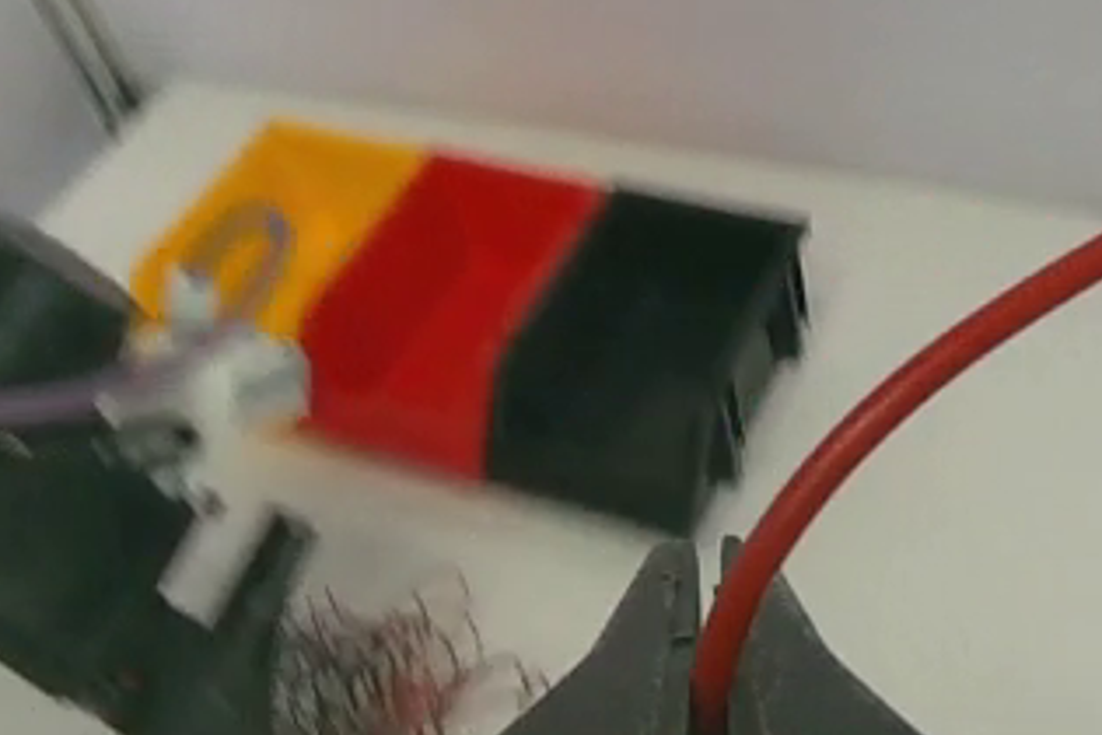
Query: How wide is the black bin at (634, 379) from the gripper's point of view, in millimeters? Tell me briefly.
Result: The black bin at (634, 379) has a width of 130 mm.
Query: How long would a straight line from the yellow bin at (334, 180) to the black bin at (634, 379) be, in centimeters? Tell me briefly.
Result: The distance from the yellow bin at (334, 180) to the black bin at (634, 379) is 24.3 cm.
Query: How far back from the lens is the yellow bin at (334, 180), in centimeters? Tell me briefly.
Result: The estimated depth of the yellow bin at (334, 180) from the camera is 86.4 cm.
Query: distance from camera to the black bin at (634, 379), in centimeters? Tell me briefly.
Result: From the viewpoint of this photo, the black bin at (634, 379) is 79.3 cm away.
